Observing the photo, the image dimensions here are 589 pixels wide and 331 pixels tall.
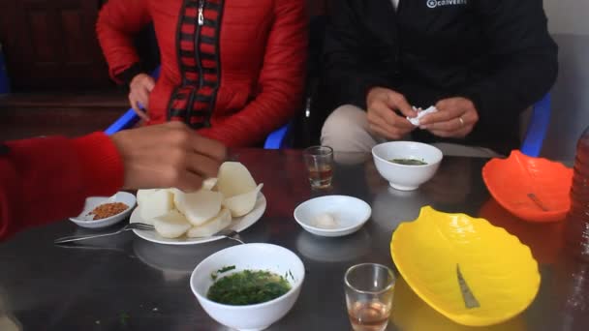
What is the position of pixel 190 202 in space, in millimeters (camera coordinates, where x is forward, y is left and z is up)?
(935, 203, -73)

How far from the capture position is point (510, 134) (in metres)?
1.62

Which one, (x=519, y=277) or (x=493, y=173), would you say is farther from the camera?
(x=493, y=173)

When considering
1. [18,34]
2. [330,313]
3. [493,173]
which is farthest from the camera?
[18,34]

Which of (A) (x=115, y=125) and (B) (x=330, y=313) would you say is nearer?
(B) (x=330, y=313)

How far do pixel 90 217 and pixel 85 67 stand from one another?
9.47ft

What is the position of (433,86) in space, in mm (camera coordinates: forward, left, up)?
(1649, -477, 271)

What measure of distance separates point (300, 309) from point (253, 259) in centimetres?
13

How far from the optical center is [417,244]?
881mm

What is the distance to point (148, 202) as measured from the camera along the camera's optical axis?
979 mm

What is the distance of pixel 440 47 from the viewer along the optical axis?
1616 mm

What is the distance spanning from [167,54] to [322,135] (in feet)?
2.12

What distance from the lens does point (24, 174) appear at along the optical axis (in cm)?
72

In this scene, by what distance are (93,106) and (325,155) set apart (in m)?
2.74

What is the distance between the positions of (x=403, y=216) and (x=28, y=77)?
355 cm

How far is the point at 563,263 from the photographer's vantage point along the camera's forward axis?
33.3 inches

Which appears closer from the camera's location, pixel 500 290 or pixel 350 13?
pixel 500 290

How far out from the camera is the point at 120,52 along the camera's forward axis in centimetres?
193

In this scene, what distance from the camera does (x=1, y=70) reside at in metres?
3.54

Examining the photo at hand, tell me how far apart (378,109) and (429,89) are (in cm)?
33

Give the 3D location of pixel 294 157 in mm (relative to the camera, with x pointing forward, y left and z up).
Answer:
(1341, 1, 23)

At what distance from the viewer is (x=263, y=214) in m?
1.03

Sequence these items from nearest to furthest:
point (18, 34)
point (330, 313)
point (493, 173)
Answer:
point (330, 313), point (493, 173), point (18, 34)
